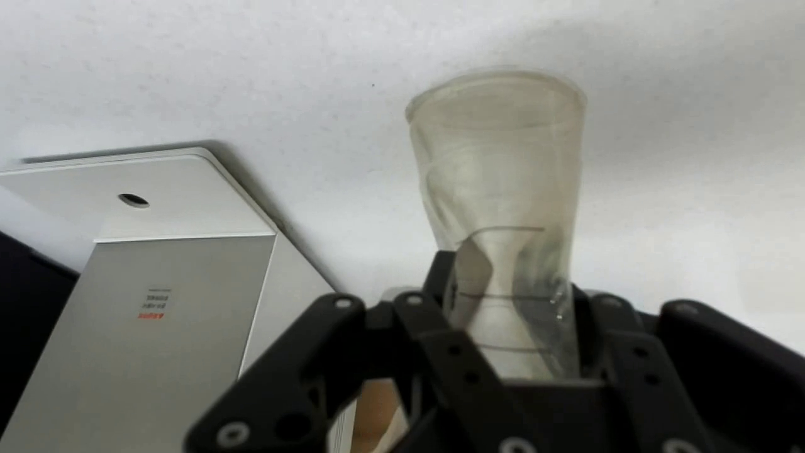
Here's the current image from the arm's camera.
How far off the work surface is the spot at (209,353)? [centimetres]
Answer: approx. 11.9 centimetres
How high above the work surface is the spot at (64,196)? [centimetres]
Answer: approx. 2.1 centimetres
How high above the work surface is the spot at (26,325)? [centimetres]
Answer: approx. 7.3 centimetres
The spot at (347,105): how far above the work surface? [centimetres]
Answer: approx. 0.0 centimetres
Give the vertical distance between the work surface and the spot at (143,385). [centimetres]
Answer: approx. 14.2 centimetres
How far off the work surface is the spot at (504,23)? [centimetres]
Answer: approx. 0.0 centimetres
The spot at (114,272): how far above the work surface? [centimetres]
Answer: approx. 5.1 centimetres
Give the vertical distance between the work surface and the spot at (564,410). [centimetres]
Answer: approx. 17.6 centimetres
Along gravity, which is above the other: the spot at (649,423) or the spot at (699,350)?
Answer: the spot at (649,423)
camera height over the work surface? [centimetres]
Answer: approx. 19.3 centimetres
